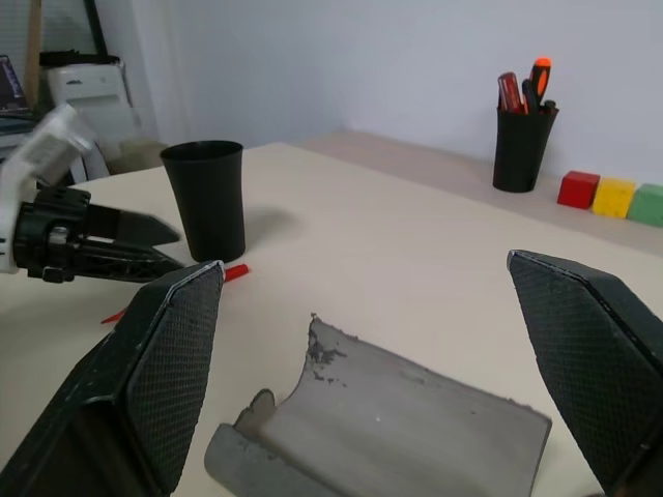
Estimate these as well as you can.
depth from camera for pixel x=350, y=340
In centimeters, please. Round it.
I'd say 26 cm.
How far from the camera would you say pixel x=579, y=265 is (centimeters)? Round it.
Around 8 cm.
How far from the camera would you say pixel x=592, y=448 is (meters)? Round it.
Roughly 0.07 m from the viewpoint.
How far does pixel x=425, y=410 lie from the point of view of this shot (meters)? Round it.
0.24 m from the camera.
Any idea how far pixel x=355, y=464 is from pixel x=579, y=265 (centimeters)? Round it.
It's about 20 cm.
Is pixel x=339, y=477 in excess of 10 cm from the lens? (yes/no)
Yes.
